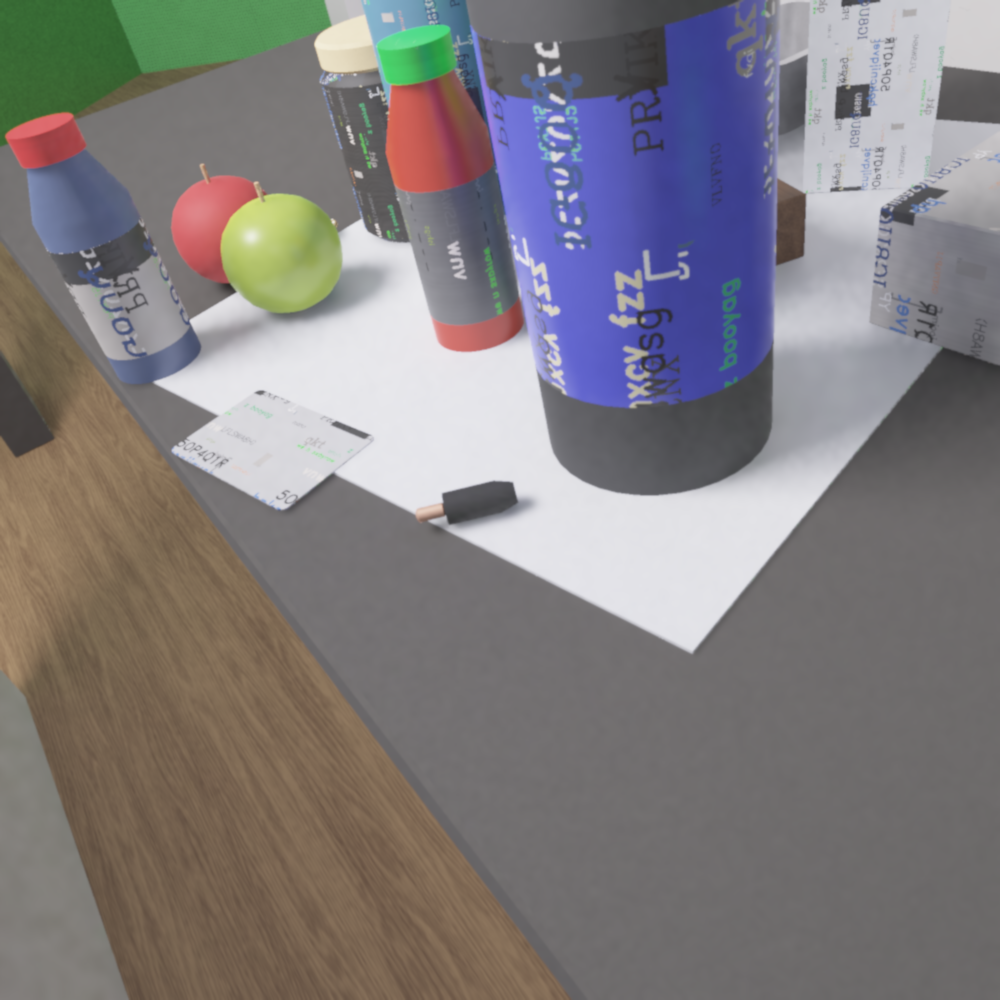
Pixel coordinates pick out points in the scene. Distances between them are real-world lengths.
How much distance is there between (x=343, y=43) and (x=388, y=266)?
11.6cm

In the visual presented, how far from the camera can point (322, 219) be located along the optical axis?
46.1 cm

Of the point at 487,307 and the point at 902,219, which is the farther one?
the point at 487,307

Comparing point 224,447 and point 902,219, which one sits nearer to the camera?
point 902,219

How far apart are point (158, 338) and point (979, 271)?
372mm

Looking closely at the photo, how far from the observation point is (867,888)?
207 millimetres

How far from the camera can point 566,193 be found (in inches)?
9.95

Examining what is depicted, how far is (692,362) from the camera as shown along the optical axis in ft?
0.929

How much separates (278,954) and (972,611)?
0.835m

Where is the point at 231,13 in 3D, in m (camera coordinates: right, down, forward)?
(-1.182, -2.142, 3.859)

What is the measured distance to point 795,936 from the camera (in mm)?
202

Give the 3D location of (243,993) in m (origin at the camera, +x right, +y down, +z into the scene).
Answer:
(-0.251, 0.483, 0.858)

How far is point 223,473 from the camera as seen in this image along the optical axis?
381 millimetres

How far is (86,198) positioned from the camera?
0.401m

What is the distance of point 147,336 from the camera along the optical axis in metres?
0.443

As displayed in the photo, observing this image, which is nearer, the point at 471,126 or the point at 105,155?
the point at 471,126

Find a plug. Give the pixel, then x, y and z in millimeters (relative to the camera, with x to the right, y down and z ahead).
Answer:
[471, 502], at (-10, 1, 321)

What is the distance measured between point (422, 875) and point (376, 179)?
709 millimetres
